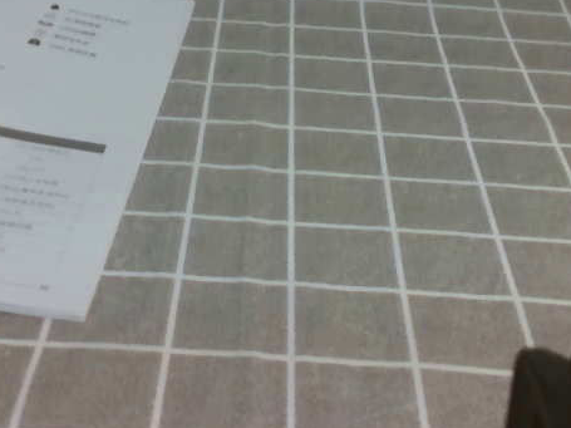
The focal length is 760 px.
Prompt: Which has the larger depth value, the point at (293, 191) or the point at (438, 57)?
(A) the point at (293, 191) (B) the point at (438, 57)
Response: (B) the point at (438, 57)

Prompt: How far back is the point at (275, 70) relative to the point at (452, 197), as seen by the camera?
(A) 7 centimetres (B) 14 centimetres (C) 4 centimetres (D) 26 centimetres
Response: (A) 7 centimetres

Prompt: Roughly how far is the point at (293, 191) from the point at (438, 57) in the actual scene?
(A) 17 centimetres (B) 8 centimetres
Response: (A) 17 centimetres

